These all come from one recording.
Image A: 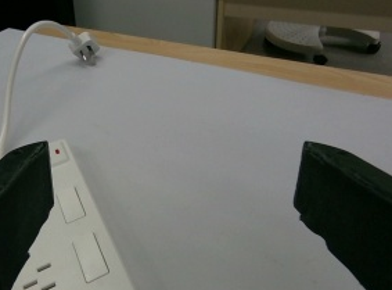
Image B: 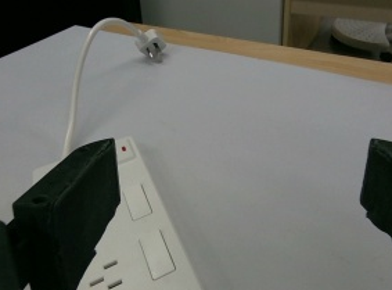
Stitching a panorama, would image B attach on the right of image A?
no

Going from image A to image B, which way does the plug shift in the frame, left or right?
right

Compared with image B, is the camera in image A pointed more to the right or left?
right

